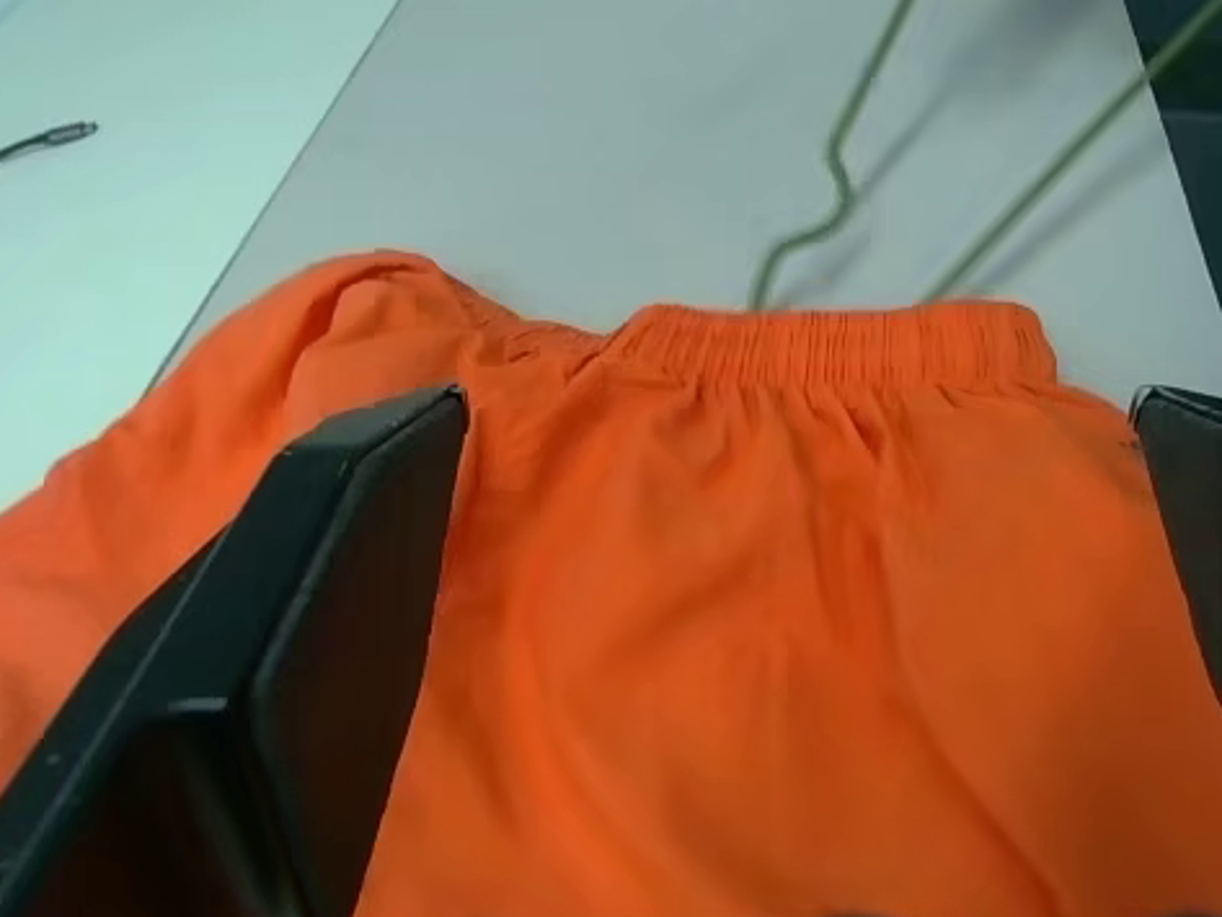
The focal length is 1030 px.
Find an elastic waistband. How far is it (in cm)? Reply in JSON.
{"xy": [944, 342], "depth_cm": 28.3}
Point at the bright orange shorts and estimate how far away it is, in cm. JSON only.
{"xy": [812, 618], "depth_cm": 24.1}
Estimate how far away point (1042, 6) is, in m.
0.412
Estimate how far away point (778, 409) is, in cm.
28.6
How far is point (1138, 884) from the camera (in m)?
0.182
